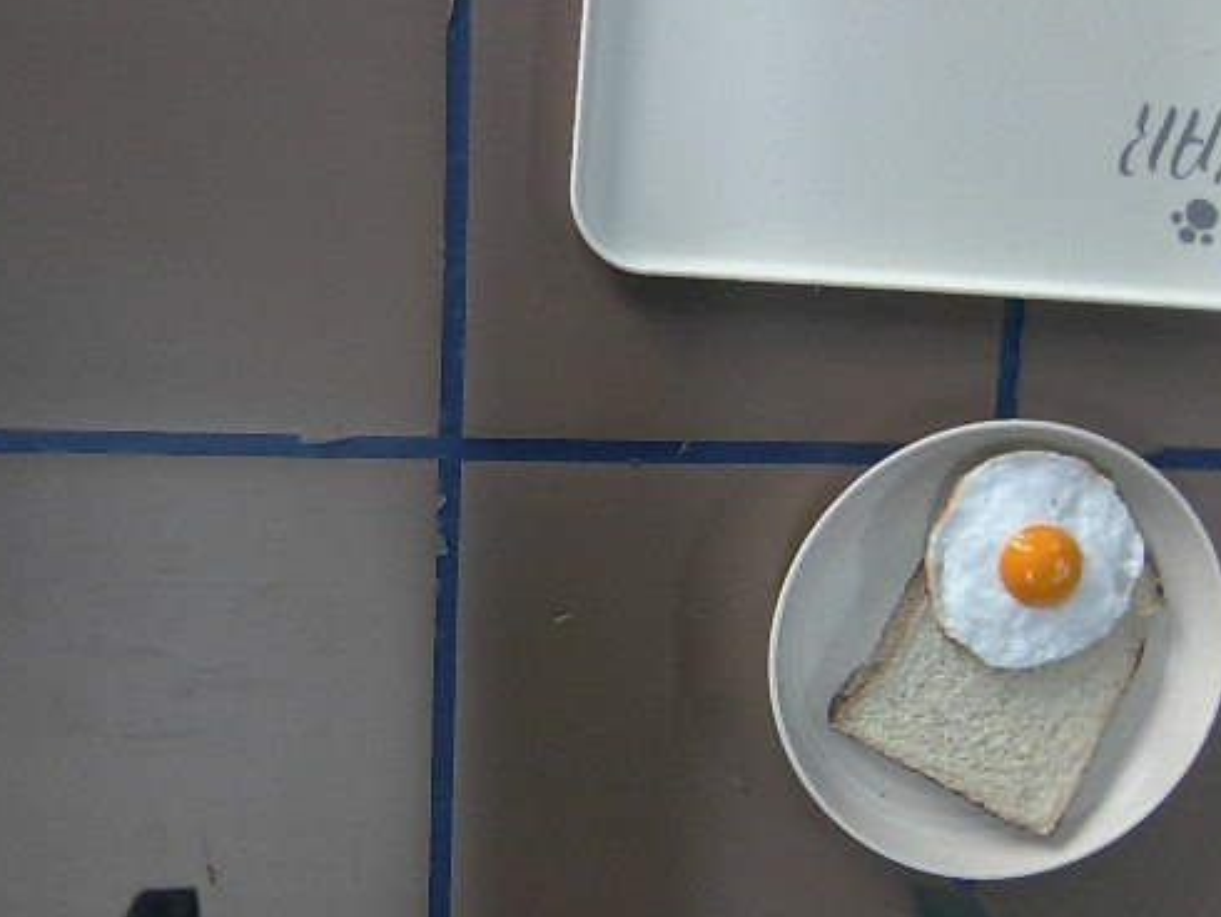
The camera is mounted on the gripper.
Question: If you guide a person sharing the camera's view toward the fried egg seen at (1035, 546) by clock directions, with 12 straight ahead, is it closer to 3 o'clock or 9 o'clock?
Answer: 3 o'clock.

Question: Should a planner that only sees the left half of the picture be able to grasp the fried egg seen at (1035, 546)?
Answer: No.

